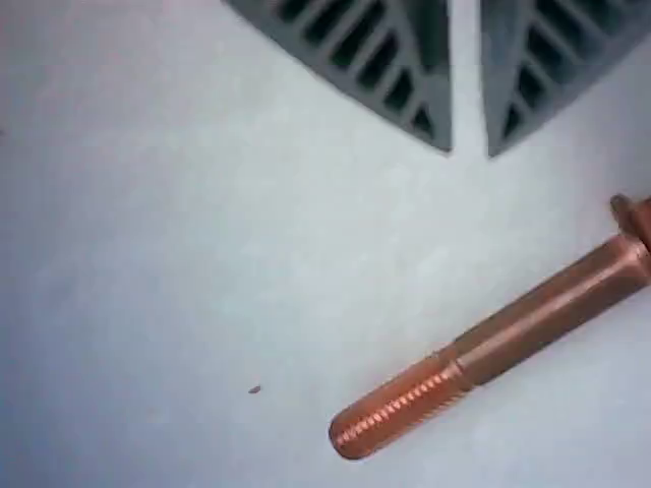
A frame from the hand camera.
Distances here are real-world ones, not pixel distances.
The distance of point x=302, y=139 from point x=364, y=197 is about 35mm.
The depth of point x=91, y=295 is 161mm.
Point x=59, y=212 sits 168mm from the camera.
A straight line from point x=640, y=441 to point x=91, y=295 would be 198mm long.
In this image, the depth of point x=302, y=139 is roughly 187mm.
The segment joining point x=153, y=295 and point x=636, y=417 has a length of 176mm.
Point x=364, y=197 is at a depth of 182mm.
